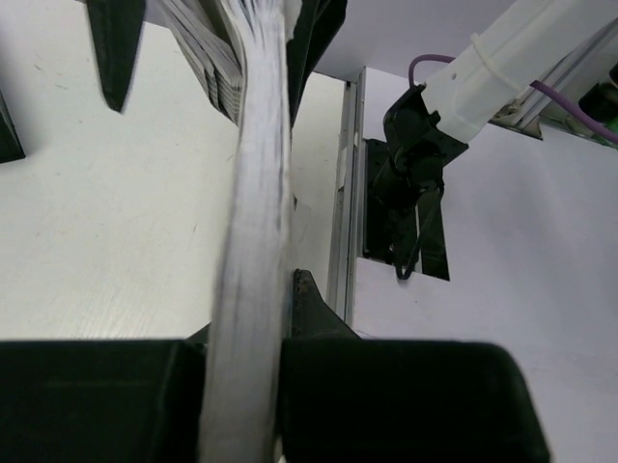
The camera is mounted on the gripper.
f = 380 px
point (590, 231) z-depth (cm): 60
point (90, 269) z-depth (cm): 36
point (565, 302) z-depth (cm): 50
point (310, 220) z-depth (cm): 46
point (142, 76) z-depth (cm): 52
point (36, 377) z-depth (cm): 3
